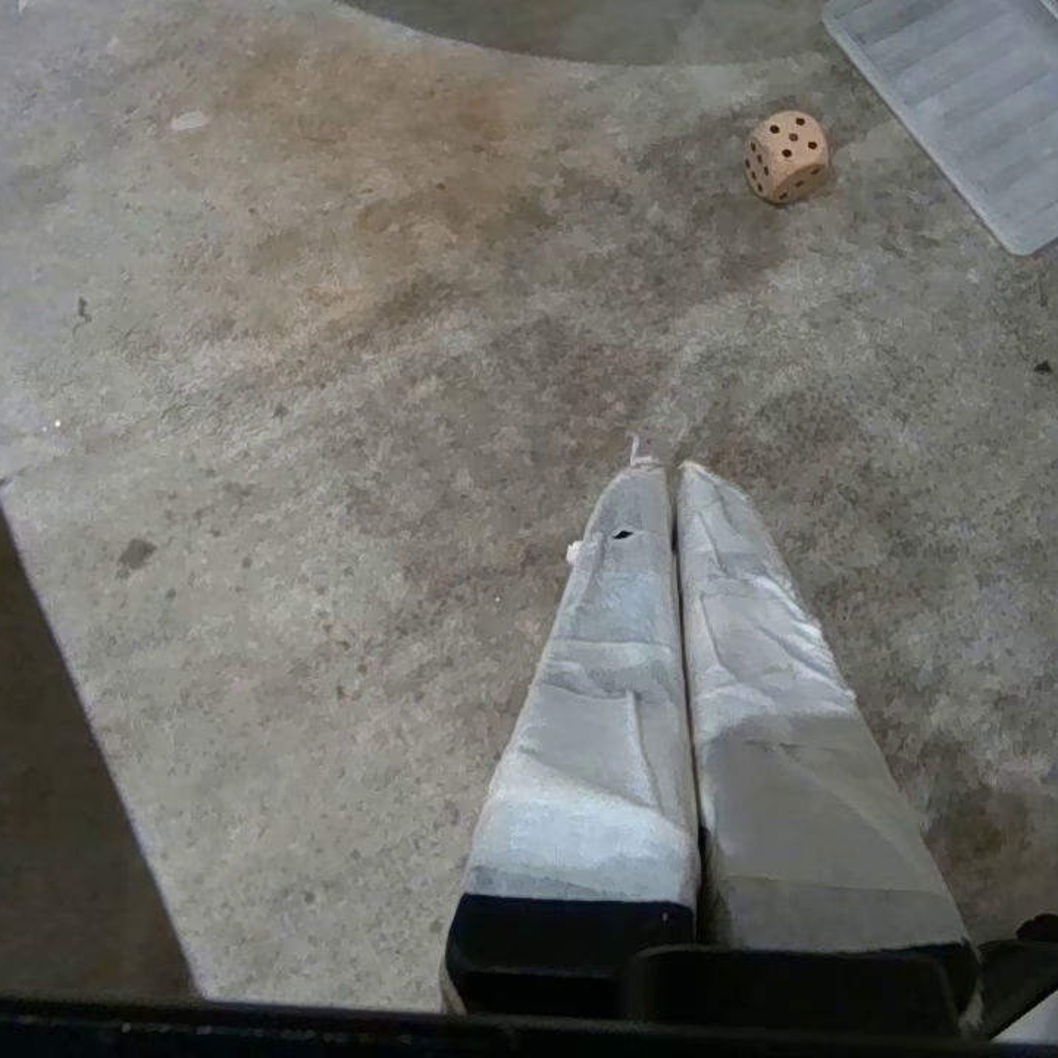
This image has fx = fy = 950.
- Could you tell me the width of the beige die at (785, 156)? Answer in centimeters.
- 6.2 centimetres
